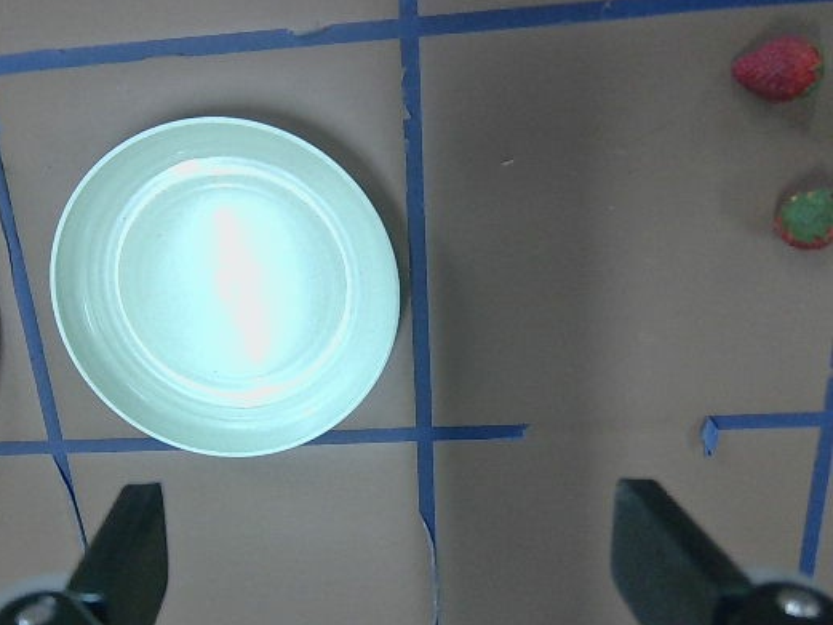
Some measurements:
<question>Can I get the width of the plate located at (227, 280), in cm?</question>
<answer>19.6</answer>
